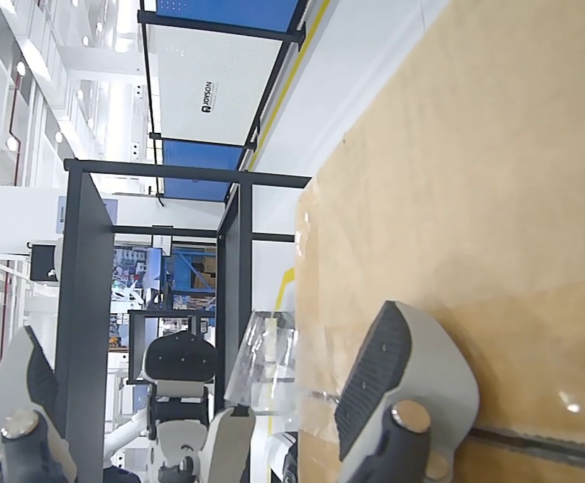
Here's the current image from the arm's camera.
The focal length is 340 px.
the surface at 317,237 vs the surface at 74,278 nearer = surface at 317,237
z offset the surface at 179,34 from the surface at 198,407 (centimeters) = 200.0
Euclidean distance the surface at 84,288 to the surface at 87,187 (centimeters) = 20.5
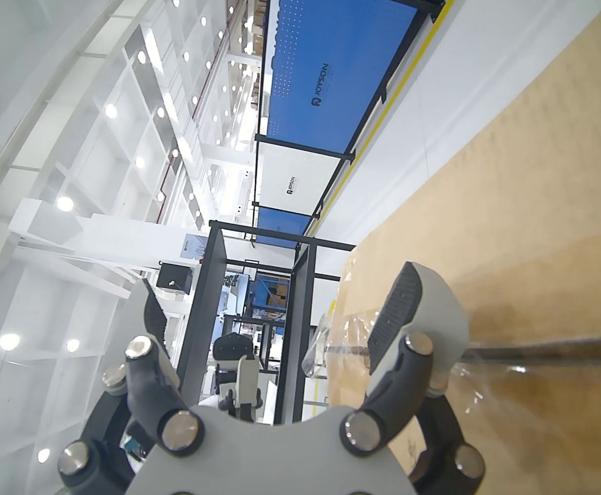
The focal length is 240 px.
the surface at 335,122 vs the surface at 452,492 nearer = surface at 452,492
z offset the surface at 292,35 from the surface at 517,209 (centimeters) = 169.0
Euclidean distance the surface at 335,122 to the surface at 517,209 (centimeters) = 263.4
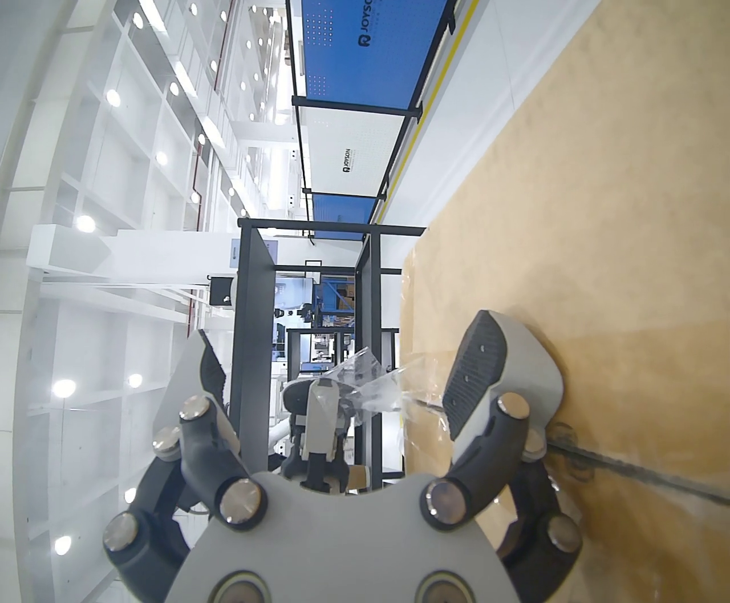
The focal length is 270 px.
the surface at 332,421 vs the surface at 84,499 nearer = surface at 332,421
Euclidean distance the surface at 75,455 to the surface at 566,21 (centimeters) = 570.8
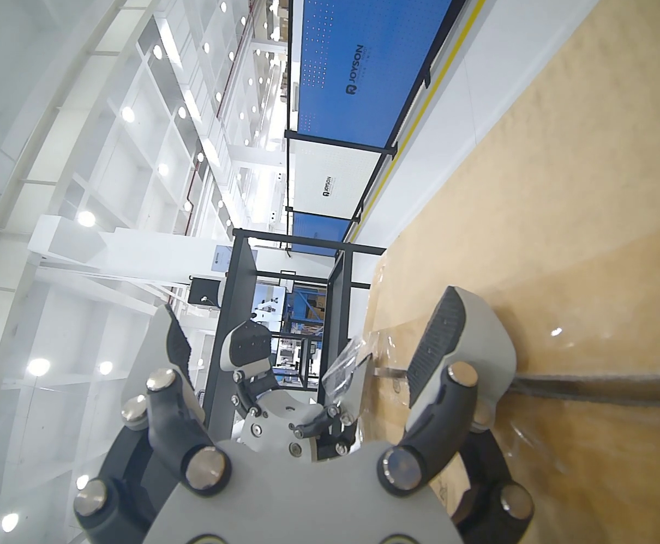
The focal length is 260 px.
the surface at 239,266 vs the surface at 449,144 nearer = surface at 239,266
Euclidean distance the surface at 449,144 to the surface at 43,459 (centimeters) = 572.8
